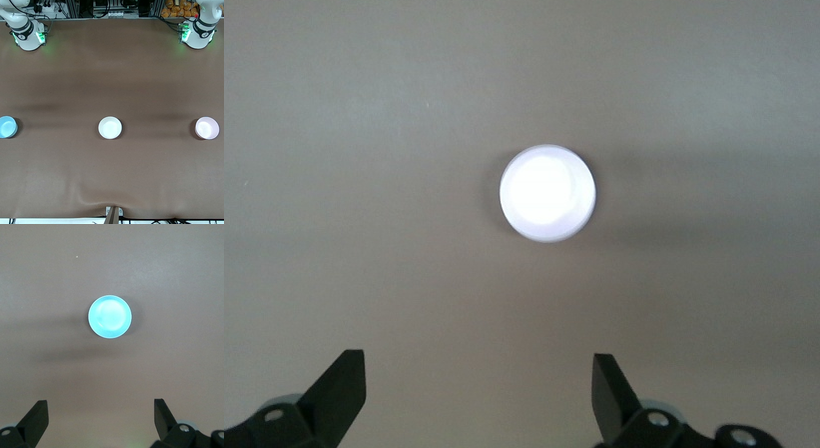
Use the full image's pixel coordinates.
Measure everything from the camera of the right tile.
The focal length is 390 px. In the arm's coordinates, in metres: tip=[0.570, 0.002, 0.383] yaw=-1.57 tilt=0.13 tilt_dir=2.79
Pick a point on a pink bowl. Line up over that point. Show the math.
Pink bowl: pixel (546, 193)
Where the gripper would land: (507, 219)
Offset right in the picture ≈ 0.053 m
Offset up in the picture ≈ 0.034 m
Picture right, in the arm's axes = (cos(yaw), sin(yaw)) = (cos(-1.57), sin(-1.57)) = (0.001, -1.000)
Picture up, in the arm's axes = (-sin(yaw), cos(yaw)) = (1.000, 0.001)
Move = offset right × picture right + offset up × picture up = 0.053 × (0.001, -1.000) + 0.034 × (1.000, 0.001) = (0.034, -0.053) m
New position = tip + move = (0.570, 0.002) + (0.034, -0.053) = (0.604, -0.051) m
Length of the move = √(0.034² + (-0.053)²) = 0.063 m
Lined up before moving (within 0.02 m)? 0.063 ≥ 0.02, so no
